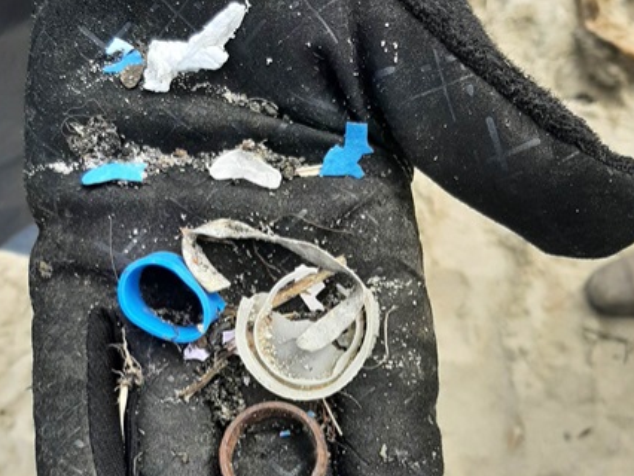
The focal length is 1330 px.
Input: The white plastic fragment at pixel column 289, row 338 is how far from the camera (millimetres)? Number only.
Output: 325
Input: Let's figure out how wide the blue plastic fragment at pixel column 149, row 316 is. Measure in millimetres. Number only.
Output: 25
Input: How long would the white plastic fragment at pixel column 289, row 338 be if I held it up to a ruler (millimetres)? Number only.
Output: 54
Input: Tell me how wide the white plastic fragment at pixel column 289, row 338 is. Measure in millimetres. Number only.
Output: 35
